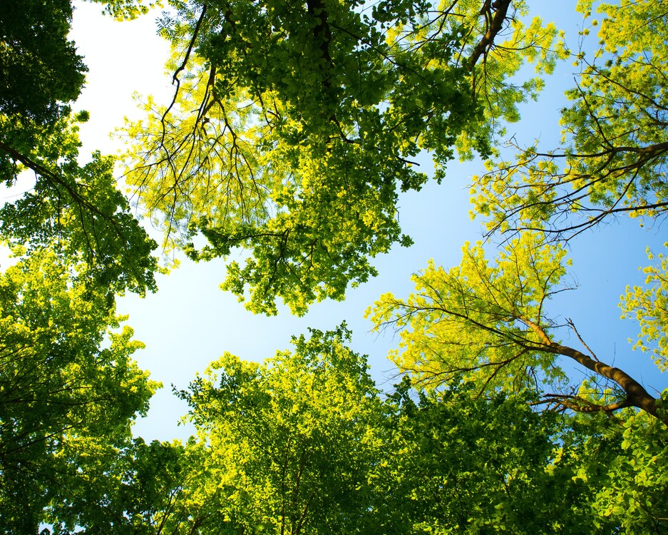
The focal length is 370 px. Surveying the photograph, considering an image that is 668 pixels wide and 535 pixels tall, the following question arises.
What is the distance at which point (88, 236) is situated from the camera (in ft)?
21.9

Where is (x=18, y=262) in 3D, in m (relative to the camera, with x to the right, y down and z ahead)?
(-8.42, -0.14, 9.60)

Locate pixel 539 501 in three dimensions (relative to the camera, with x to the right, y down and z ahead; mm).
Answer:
(2013, 2294, 3704)

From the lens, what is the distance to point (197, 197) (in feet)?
29.6

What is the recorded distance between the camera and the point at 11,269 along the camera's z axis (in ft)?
31.5

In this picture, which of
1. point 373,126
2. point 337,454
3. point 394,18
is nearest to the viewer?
point 394,18

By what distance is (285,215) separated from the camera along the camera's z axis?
8.43 metres

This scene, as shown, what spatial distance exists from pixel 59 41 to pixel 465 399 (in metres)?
8.07

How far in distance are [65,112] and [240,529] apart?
8041 mm

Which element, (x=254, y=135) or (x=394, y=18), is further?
(x=254, y=135)

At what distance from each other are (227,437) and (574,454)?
5.97 meters

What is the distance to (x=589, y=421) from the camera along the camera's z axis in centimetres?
591

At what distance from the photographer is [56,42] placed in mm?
5319

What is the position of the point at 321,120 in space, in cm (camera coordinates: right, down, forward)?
(-15, -177, 434)

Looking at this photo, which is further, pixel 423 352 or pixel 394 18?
pixel 423 352

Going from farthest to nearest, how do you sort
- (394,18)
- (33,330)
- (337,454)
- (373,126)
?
1. (33,330)
2. (337,454)
3. (373,126)
4. (394,18)

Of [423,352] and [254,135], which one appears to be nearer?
[254,135]

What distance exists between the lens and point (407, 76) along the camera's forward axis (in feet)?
13.9

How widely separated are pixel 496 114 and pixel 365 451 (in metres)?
7.36

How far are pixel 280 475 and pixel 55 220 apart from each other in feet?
20.5

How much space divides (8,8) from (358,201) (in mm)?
5736

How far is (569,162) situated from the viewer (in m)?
8.21

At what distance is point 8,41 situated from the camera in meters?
5.04
